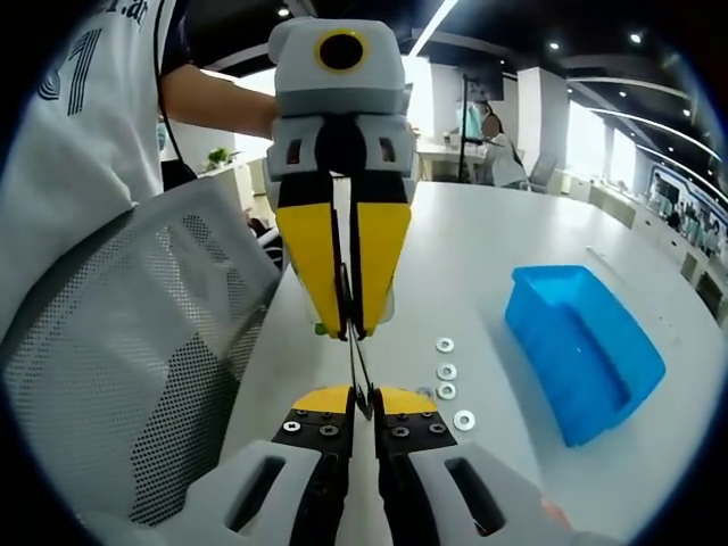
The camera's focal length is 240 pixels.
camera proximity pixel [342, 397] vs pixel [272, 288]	pixel [342, 397]
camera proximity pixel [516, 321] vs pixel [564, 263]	pixel [516, 321]
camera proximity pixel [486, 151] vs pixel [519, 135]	pixel [486, 151]
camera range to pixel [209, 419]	138 mm
